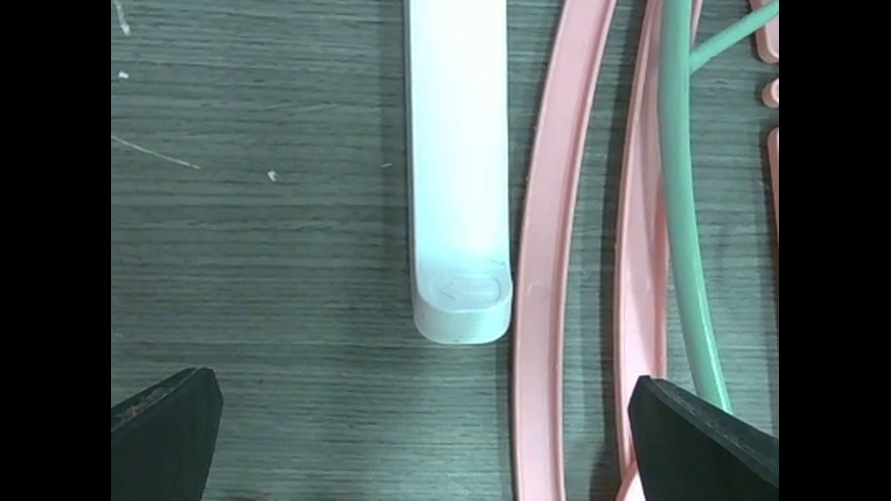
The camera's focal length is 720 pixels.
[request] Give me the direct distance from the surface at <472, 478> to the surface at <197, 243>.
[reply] 118 millimeters
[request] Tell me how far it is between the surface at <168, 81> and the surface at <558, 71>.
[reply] 123 millimeters
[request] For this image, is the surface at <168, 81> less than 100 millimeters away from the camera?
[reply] no
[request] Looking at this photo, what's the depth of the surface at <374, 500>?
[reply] 232 millimeters
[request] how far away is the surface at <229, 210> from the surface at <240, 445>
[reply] 76 millimeters
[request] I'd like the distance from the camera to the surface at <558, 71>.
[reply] 234 millimeters
